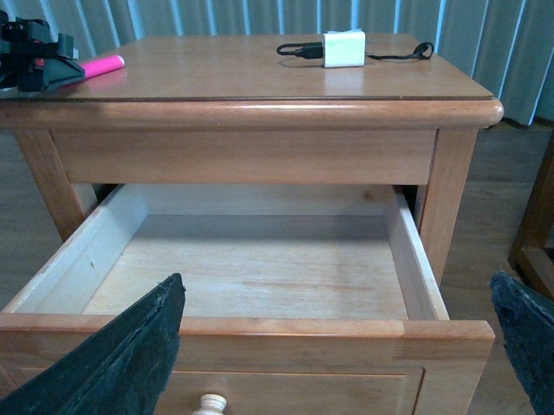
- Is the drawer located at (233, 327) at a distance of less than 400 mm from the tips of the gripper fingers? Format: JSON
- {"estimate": true}
